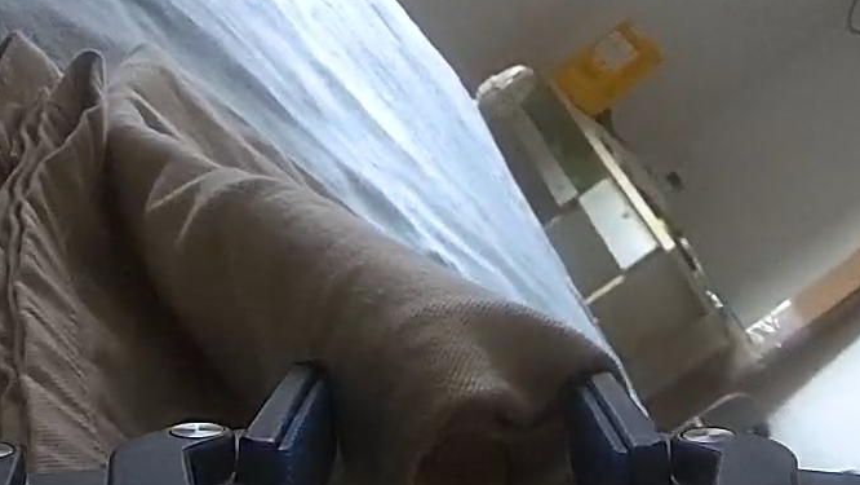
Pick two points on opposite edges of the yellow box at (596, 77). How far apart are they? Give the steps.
Real size ≈ 25.6 cm
Opposite edges: (571, 103), (641, 32)
Size in the image = sqrt((641 - 571)^2 + (103 - 32)^2) = 100 px
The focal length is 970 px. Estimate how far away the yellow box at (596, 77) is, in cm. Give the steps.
Distance = focal length * real size / size in the image = 970 * 25.6 / 100 = 248.3 cm
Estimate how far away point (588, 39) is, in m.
2.531
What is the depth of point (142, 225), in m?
0.198
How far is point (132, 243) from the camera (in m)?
0.203
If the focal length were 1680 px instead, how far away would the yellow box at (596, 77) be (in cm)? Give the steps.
Distance = focal length * real size / size in the image = 1680 * 25.6 / 100 = 430.1 cm
